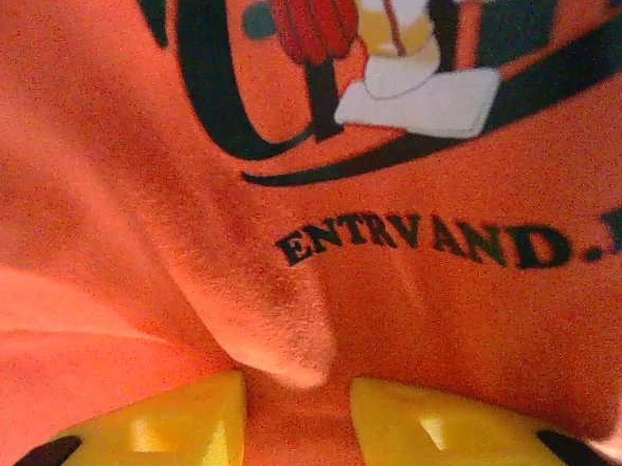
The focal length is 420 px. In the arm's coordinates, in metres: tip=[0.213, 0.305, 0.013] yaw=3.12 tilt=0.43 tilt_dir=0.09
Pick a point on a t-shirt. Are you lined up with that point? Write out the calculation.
T-shirt: at (442, 329)
Going straight down, the gripper lands at: (306, 391)
Gap right in the image ≈ 0.025 m
Gap up in the image ≈ 0.027 m
Image right, in the arm's axes = (cos(yaw), sin(yaw)) = (cos(3.12), sin(3.12)) = (-1.000, 0.022)
Image up, in the arm's axes = (-sin(yaw), cos(yaw)) = (-0.022, -1.000)
Move = gap right × image right + gap up × image up = 0.025 × (-1.000, 0.022) + 0.027 × (-0.022, -1.000) = (-0.026, -0.026) m
Target = tip + move = (0.213, 0.305) + (-0.026, -0.026) = (0.187, 0.279) m
Length of the move = √((-0.026)² + (-0.026)²) = 0.037 m
Lined up (within 0.02 m)? 0.037 ≥ 0.02, so no
